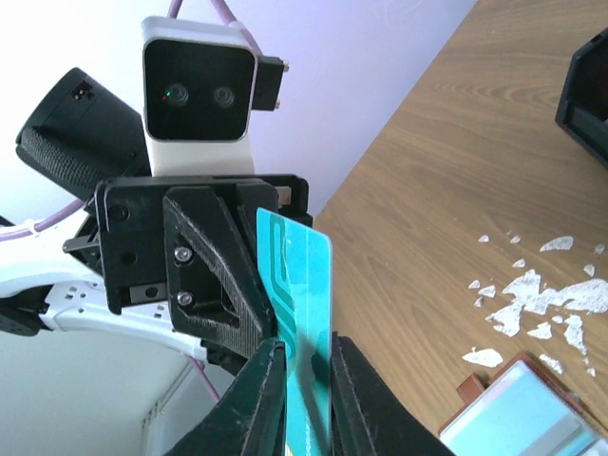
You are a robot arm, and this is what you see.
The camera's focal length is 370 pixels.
Input: From the viewpoint of this shot, is point column 496, row 423 under 0.1 m away? Return a boolean.
Output: False
Input: Estimate the camera's range to point column 351, row 238. In metres, please.
Output: 0.590
Input: Along the viewing direction, how far away is point column 514, row 244, in metres?
Output: 0.359
Input: Give the depth of point column 418, row 180 relative to the camera. In metres, please.
Output: 0.526
